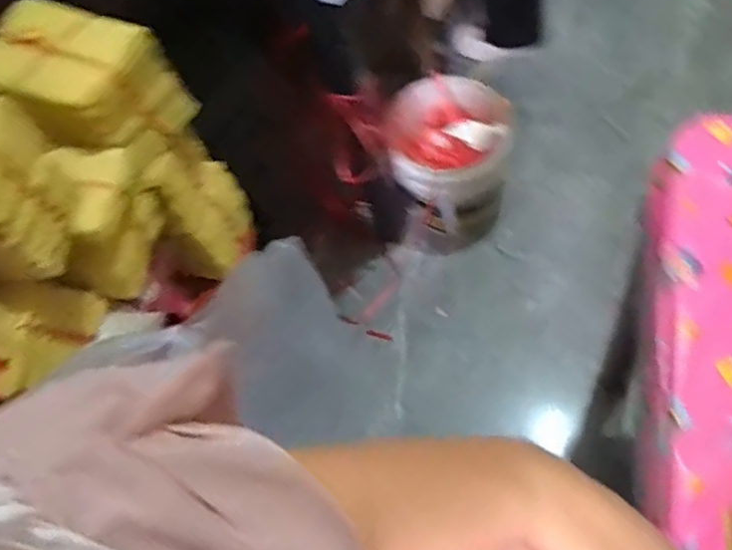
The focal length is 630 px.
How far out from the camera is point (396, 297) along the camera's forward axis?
1409mm

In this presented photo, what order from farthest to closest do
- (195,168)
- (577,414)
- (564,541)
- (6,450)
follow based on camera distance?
(577,414), (195,168), (564,541), (6,450)

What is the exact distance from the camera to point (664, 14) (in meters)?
1.637

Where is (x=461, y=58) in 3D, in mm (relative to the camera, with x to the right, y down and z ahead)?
(259, -575, 1640)

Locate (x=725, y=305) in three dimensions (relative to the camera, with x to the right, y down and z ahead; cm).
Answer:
(31.6, 2.7, 51.6)

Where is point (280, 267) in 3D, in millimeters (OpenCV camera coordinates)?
(-128, -13, 1030)

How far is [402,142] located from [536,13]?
1.762 feet

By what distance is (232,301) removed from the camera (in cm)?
101.3

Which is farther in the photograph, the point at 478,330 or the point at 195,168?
the point at 478,330

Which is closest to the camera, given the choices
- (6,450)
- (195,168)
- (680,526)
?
(6,450)

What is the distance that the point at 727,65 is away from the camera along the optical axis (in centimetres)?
151.3

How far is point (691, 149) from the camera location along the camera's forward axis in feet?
1.875

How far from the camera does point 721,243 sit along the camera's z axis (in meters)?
0.539

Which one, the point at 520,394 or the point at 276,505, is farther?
the point at 520,394

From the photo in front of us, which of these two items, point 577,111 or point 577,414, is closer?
point 577,414

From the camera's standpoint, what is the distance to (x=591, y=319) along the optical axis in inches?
51.66

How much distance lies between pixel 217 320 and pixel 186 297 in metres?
0.058

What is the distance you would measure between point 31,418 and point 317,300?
0.867 metres

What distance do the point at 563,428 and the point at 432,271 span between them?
441 millimetres

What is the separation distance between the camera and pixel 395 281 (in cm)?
142.5

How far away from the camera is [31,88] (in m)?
0.736

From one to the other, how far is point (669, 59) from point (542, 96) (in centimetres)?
35.1

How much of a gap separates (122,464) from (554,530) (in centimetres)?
19.9
